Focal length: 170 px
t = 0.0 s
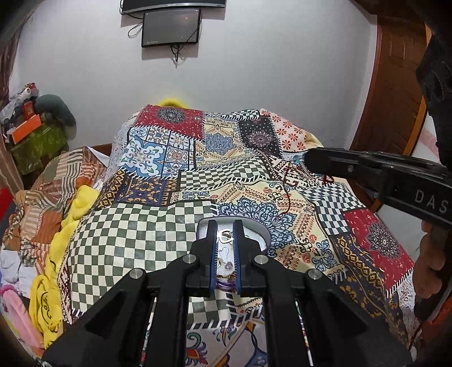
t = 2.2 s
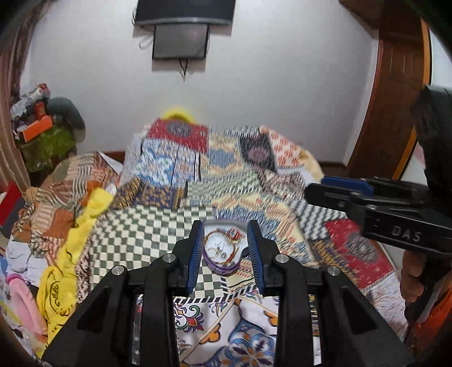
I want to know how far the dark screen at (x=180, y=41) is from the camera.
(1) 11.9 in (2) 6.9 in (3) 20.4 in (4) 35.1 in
4
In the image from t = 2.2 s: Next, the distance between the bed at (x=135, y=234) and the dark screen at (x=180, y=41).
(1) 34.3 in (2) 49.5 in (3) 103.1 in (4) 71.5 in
2
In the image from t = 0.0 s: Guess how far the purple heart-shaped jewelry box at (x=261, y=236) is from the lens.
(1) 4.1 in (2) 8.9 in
2
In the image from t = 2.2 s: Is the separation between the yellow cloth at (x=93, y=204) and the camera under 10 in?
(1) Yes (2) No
2
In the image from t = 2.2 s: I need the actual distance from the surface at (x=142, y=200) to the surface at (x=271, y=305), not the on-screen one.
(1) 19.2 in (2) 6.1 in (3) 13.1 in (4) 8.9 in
3
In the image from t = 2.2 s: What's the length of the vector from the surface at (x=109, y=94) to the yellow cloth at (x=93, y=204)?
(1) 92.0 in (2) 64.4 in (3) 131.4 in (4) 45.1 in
4
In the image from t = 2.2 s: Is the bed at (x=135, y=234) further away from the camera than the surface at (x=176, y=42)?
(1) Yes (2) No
2
